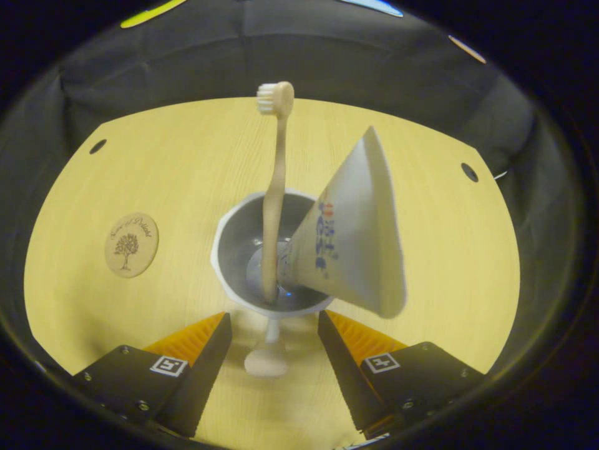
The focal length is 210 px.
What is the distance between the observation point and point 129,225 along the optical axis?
186 millimetres

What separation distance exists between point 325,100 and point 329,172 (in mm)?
296

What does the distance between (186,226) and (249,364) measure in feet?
0.590

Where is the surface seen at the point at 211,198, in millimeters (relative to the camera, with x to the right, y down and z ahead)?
(-102, -36, 218)

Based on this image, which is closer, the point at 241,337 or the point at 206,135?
the point at 241,337

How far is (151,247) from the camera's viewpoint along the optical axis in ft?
0.591

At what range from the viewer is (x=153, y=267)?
0.560ft

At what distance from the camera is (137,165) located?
230 mm

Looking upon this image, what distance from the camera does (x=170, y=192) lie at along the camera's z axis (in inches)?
8.50

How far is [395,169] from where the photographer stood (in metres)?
0.268

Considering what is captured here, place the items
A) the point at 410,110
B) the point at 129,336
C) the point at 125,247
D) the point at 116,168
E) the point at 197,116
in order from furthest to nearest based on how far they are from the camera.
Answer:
the point at 410,110 > the point at 197,116 > the point at 116,168 > the point at 125,247 > the point at 129,336

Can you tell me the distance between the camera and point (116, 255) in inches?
6.53

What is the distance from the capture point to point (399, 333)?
16.2cm

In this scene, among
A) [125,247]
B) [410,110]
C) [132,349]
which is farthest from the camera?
[410,110]

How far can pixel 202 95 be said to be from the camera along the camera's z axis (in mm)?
377

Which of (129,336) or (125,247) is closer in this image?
(129,336)

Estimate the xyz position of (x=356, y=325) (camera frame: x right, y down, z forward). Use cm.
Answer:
(4.2, 7.8, 11.9)

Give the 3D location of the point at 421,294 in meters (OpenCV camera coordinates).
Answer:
(0.142, 0.087, 0.184)

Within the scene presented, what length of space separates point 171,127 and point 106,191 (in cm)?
18.3

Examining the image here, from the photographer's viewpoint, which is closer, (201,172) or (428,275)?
(428,275)

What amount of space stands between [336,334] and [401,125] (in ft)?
1.461

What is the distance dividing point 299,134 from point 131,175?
27.7 centimetres

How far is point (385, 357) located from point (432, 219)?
0.230m
